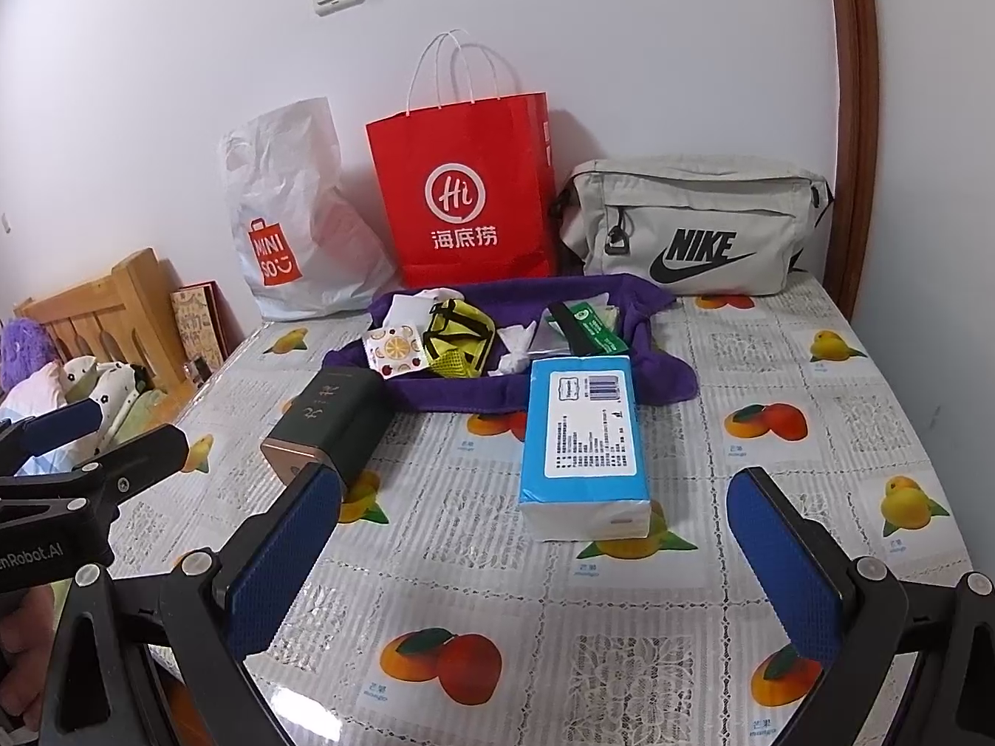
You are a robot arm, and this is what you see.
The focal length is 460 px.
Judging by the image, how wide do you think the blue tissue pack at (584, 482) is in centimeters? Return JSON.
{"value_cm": 8.5}
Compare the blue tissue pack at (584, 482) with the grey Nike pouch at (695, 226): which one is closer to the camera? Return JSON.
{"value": "blue tissue pack"}
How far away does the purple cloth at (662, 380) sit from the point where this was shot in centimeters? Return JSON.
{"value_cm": 42.5}
